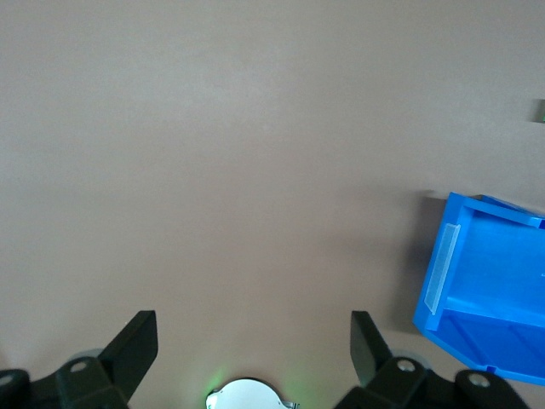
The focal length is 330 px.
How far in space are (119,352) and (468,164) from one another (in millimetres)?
592

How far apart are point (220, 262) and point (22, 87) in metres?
0.50

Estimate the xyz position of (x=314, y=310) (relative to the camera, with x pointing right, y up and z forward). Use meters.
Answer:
(0.078, -0.200, 0.645)

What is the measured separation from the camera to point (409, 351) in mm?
638

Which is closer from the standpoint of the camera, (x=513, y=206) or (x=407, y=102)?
(x=513, y=206)

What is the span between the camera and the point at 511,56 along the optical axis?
1.673 feet

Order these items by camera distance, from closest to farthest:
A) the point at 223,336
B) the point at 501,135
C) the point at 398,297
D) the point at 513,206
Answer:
the point at 513,206
the point at 501,135
the point at 398,297
the point at 223,336

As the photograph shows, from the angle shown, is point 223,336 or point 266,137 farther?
point 223,336

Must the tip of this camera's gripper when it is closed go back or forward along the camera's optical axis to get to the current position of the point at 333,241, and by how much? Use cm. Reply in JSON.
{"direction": "forward", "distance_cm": 44.6}

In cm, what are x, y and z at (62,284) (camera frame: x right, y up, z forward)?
(-45.6, -16.3, 70.3)

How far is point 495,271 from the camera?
58.2cm

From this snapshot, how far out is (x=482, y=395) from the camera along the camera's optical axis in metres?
0.09

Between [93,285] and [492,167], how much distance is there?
2.618 ft

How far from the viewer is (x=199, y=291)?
26.24 inches

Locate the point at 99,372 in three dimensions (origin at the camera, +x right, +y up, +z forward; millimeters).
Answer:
(-56, -53, 105)

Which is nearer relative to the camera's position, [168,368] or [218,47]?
[218,47]

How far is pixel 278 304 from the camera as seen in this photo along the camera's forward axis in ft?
2.14

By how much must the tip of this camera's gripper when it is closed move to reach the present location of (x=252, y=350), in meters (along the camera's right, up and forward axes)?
(-0.036, -0.233, 0.517)

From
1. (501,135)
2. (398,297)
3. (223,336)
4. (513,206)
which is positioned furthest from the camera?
(223,336)

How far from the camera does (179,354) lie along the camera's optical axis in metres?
0.71

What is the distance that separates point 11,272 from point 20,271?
0.02 meters

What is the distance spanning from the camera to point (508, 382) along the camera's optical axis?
0.63 meters

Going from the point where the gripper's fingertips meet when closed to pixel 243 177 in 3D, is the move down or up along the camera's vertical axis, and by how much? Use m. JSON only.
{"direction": "up", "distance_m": 0.118}

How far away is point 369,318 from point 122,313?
27.33 inches

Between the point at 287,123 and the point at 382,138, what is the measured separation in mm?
165

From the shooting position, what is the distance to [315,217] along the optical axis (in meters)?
0.60

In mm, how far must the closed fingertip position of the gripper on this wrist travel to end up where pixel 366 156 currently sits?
464
